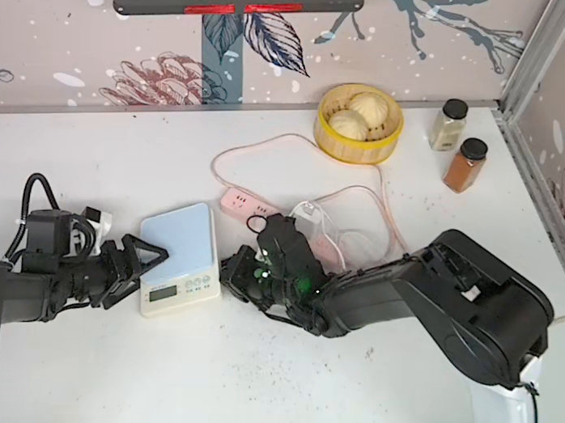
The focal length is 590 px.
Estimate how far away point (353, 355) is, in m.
0.891
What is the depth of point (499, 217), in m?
1.063
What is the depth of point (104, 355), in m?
0.918
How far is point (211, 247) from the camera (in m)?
0.930
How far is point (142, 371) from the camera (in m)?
0.907
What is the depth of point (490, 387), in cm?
53.1
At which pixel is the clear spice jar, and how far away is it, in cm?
(445, 136), 112.3 cm
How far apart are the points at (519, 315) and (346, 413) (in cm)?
38.6
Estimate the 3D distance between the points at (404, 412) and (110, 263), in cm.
47.6
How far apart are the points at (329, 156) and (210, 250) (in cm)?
34.7
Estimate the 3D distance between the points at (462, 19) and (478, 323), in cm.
79.2
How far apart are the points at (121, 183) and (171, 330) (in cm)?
31.4
